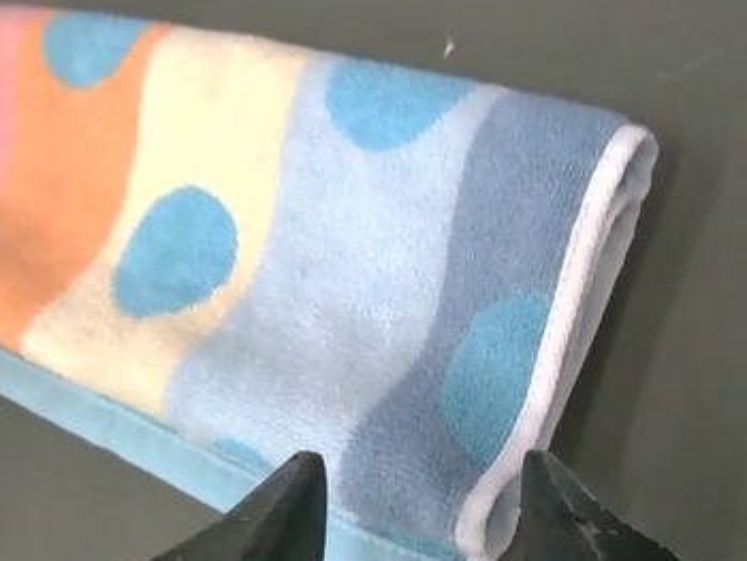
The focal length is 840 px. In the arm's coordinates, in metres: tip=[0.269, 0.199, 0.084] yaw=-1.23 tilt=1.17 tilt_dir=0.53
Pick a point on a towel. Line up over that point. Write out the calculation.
Towel: pixel (227, 252)
Going straight down, the gripper lands at: (510, 494)
Gap right in the image ≈ -0.090 m
Gap up in the image ≈ 0.075 m
Image right, in the arm's axes = (cos(yaw), sin(yaw)) = (cos(-1.23), sin(-1.23)) = (0.334, -0.942)
Image up, in the arm's axes = (-sin(yaw), cos(yaw)) = (0.942, 0.334)
Move = gap right × image right + gap up × image up = -0.090 × (0.334, -0.942) + 0.075 × (0.942, 0.334) = (0.041, 0.110) m
New position = tip + move = (0.269, 0.199) + (0.041, 0.110) = (0.310, 0.309) m
Length of the move = √(0.041² + 0.110²) = 0.117 m
Lined up before the move (within 0.02 m)? 0.117 ≥ 0.02, so no
